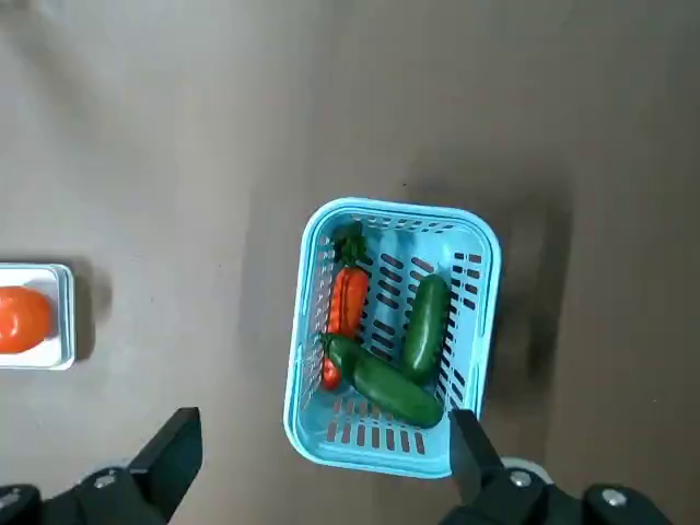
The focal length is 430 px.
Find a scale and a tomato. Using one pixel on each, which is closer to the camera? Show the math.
Scale: pixel (65, 316), depth ≈ 57.1 cm
Tomato: pixel (23, 318), depth ≈ 51.5 cm
Depths: 51.5 < 57.1
Closer to the camera: tomato
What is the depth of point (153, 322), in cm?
59.6
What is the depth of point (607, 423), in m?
0.572
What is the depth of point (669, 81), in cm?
54.6
